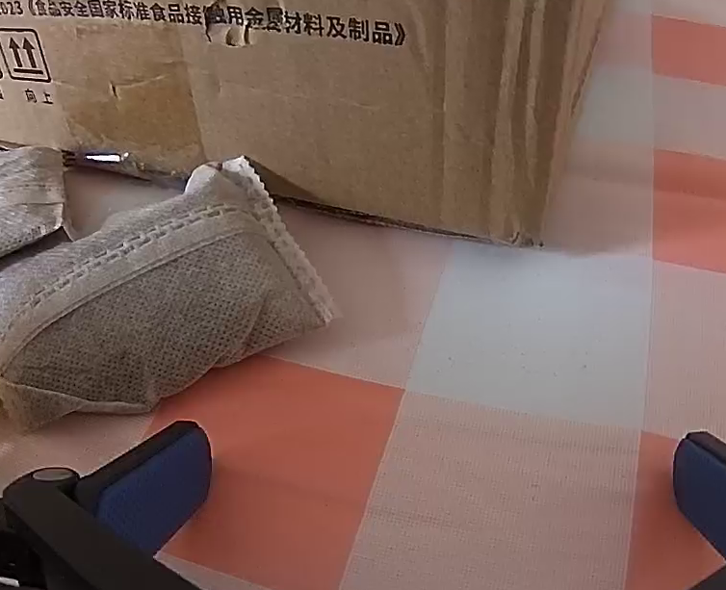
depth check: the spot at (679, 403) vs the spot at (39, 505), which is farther The spot at (679, 403)
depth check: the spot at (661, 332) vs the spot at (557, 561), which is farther The spot at (661, 332)
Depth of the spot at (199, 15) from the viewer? 6.7 inches
